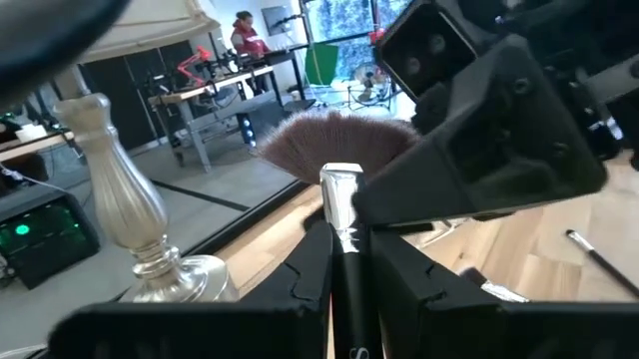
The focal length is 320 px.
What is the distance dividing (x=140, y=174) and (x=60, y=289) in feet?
7.71

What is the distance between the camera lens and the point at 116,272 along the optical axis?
6.764ft

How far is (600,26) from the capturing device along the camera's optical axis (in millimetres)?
110

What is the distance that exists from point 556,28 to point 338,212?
104 millimetres

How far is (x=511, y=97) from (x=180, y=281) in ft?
1.15

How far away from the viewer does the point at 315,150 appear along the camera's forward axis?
6.24 inches

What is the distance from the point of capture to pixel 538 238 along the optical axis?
36.0 centimetres

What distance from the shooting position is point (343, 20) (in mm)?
4505

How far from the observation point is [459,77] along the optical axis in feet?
0.46

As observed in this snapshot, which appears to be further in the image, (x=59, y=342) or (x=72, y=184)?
(x=72, y=184)

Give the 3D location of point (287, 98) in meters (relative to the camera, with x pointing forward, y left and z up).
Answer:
(4.779, 0.512, 1.252)

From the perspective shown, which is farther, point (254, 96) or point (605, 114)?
point (254, 96)

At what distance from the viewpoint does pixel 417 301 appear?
0.202ft

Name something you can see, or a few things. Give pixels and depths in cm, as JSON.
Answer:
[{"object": "fluffy brush", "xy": [337, 150], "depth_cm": 15.8}, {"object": "ferrule", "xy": [342, 194], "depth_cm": 12.9}]

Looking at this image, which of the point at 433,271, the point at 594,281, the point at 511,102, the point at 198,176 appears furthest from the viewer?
the point at 198,176

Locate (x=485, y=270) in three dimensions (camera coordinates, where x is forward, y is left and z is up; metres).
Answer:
(0.335, -0.171, -0.092)

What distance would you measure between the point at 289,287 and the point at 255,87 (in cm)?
417.1

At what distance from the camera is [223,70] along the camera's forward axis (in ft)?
12.37
